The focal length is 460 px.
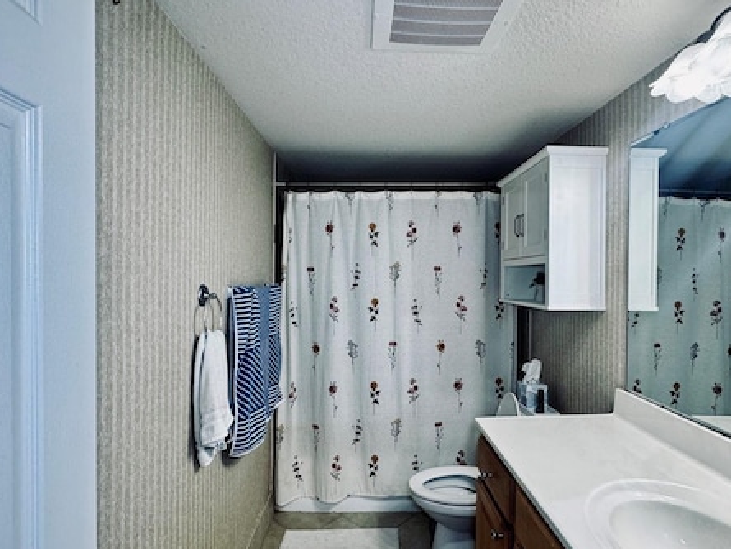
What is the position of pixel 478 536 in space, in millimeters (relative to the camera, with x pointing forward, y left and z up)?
(1681, -426, -976)

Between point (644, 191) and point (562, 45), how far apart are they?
2.09ft

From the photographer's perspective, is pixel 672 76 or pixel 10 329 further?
pixel 672 76

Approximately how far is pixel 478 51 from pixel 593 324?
4.12 ft

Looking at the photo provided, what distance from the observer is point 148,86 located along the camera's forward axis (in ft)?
4.07

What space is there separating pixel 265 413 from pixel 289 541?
891 millimetres

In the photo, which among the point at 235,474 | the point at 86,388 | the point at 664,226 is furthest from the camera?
the point at 235,474

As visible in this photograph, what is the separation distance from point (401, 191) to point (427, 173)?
1.58 ft

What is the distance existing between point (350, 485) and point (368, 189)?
6.11 ft

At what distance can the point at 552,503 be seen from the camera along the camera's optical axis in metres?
1.09

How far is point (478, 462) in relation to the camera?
5.68 feet

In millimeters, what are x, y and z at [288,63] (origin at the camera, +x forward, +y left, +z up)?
(1602, 265, 734)

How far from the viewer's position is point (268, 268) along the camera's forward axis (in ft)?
8.74

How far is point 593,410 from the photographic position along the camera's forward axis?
6.37 ft

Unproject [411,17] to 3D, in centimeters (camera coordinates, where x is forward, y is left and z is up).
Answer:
(129, -13, 73)

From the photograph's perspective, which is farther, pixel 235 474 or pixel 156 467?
pixel 235 474

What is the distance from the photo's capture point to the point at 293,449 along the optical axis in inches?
109

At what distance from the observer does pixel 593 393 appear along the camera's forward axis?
1.97 meters

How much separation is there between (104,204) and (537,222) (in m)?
1.71

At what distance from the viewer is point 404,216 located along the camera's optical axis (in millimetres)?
2777

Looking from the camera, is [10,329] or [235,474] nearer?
[10,329]

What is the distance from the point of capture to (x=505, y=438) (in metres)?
1.55

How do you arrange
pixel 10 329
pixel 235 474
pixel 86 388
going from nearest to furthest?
pixel 10 329
pixel 86 388
pixel 235 474
